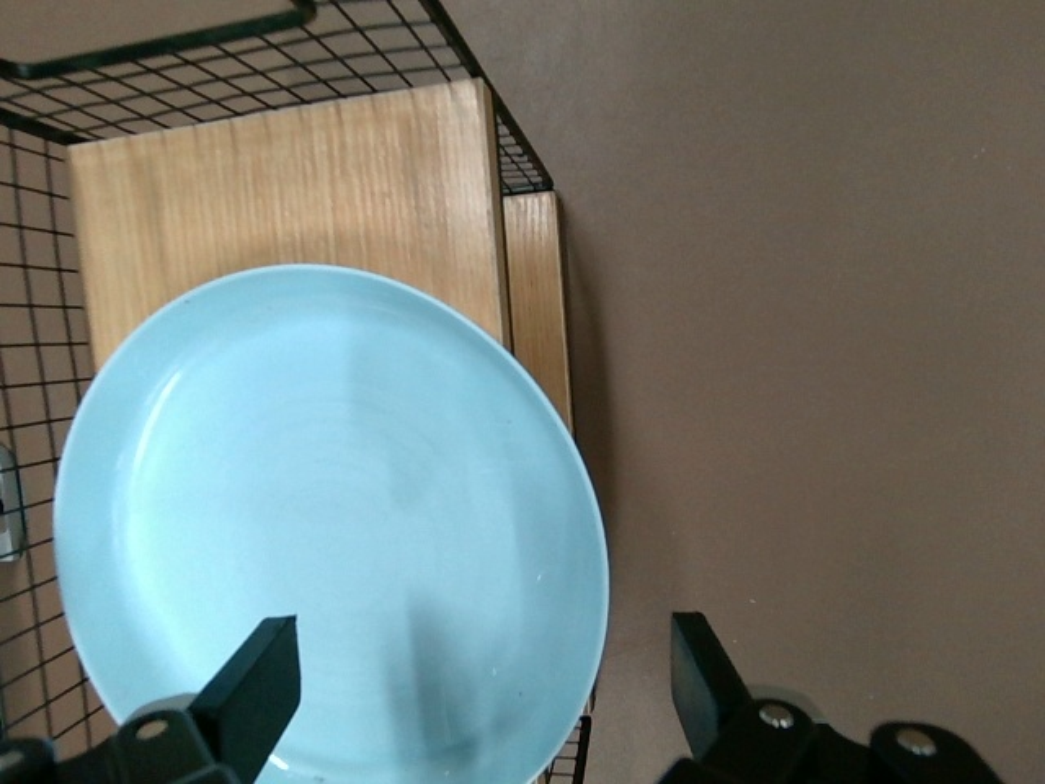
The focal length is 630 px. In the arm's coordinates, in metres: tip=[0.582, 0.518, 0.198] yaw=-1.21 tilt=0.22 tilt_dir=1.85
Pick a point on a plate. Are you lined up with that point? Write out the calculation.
Plate: at (311, 445)
Going straight down, the gripper lands at: (512, 578)
Gap right in the picture ≈ -0.066 m
Gap up in the picture ≈ 0.041 m
Picture right, in the arm's axes = (cos(yaw), sin(yaw)) = (cos(-1.21), sin(-1.21)) = (0.353, -0.936)
Picture up, in the arm's axes = (-sin(yaw), cos(yaw)) = (0.936, 0.353)
Move = gap right × picture right + gap up × picture up = -0.066 × (0.353, -0.936) + 0.041 × (0.936, 0.353) = (0.015, 0.076) m
New position = tip + move = (0.582, 0.518) + (0.015, 0.076) = (0.597, 0.594) m
Length of the move = √(0.015² + 0.076²) = 0.077 m
Lined up (within 0.02 m)? 0.077 ≥ 0.02, so no
